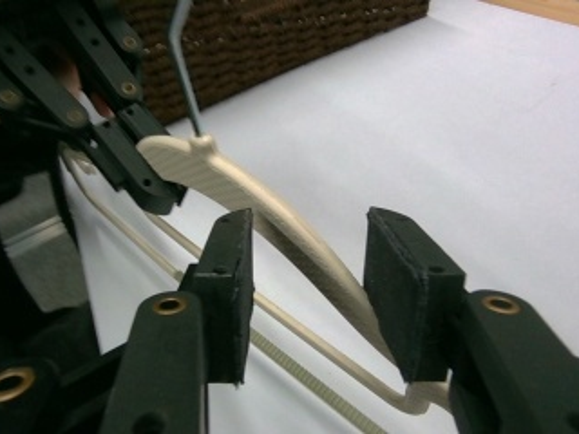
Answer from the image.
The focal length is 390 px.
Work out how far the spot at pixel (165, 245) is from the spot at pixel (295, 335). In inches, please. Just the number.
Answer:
4.8
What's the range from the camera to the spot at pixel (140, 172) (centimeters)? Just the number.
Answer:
14.3
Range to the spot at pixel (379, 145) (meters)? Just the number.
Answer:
0.318
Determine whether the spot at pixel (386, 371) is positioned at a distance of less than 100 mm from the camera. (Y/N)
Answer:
N
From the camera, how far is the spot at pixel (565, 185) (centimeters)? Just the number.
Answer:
26.0
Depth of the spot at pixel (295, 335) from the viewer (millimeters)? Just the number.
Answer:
219
